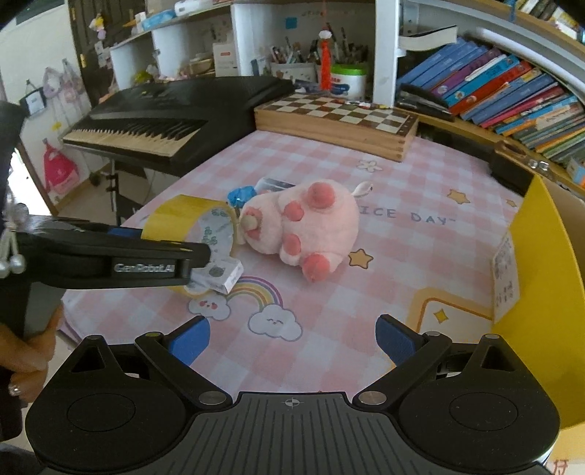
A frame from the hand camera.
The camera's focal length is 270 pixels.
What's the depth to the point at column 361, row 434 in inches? Somewhere near 1.7 inches.
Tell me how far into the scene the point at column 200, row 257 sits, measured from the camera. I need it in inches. About 6.5 inches.
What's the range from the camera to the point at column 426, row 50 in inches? It's 16.4 inches away.
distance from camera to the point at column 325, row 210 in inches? 8.4 inches, roughly.
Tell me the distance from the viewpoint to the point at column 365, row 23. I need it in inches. It's about 21.5 inches away.
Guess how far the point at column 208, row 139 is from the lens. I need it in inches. Estimated at 17.5 inches.
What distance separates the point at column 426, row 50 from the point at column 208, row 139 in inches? Roughly 19.6 inches in a straight line.
